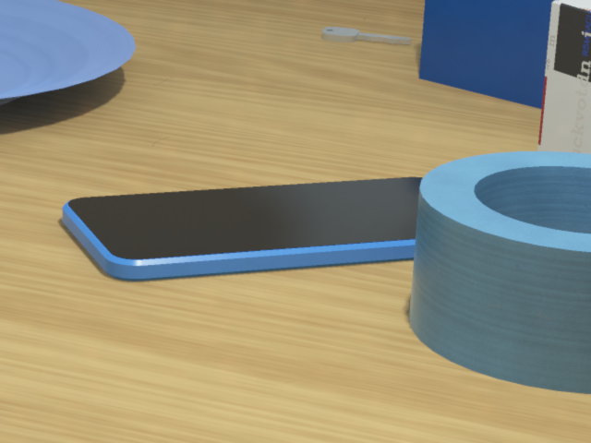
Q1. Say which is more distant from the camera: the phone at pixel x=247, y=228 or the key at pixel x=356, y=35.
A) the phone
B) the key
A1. B) the key

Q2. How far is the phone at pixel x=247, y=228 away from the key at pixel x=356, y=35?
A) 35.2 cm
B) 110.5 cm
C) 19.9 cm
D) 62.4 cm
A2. A) 35.2 cm

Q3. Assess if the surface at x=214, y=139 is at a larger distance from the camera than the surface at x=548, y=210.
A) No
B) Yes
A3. B) Yes

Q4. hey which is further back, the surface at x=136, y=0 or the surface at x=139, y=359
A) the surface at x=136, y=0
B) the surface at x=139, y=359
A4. A) the surface at x=136, y=0

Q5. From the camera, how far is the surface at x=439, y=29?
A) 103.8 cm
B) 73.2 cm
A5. A) 103.8 cm

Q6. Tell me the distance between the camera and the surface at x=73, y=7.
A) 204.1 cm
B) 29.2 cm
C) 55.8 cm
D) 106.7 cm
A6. D) 106.7 cm

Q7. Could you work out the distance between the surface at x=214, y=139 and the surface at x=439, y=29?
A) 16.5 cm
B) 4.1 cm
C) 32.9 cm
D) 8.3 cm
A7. A) 16.5 cm

